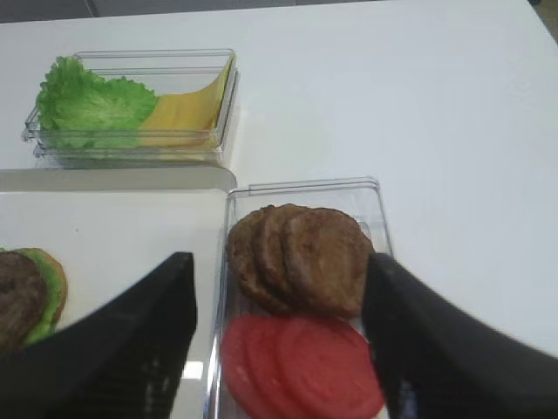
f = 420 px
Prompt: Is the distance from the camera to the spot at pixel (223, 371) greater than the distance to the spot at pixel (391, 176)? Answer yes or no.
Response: no

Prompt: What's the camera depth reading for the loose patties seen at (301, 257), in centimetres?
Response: about 31.1 cm

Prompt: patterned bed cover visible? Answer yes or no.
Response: no

